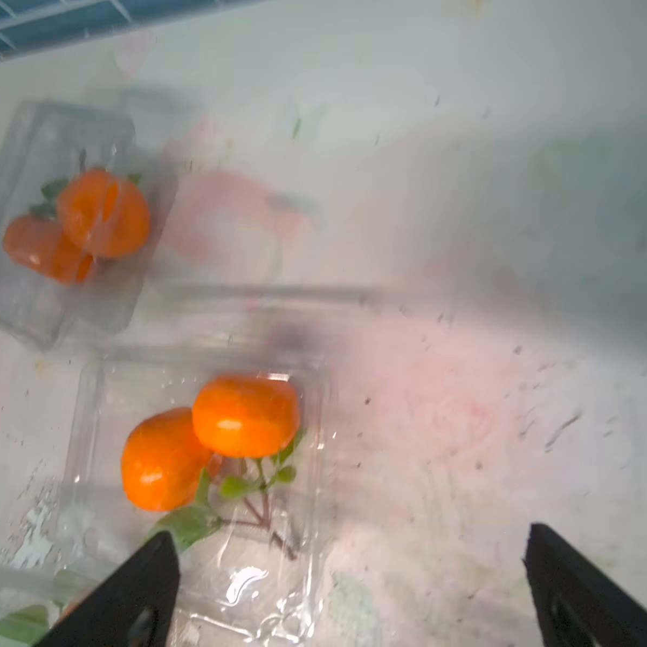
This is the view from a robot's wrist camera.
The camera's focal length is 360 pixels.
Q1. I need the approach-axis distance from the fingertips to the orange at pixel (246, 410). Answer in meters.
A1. The forward distance from the fingertips along the tool axis to the orange at pixel (246, 410) is 0.11 metres.

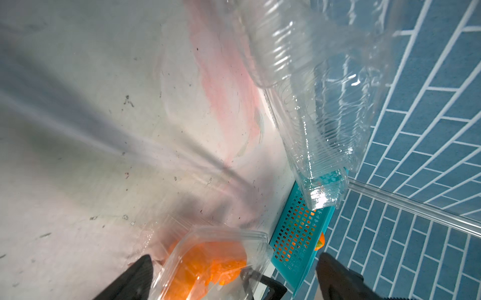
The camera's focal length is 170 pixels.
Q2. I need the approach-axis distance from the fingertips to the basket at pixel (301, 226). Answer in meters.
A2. The forward distance from the fingertips along the tool axis to the basket is 0.25 metres.

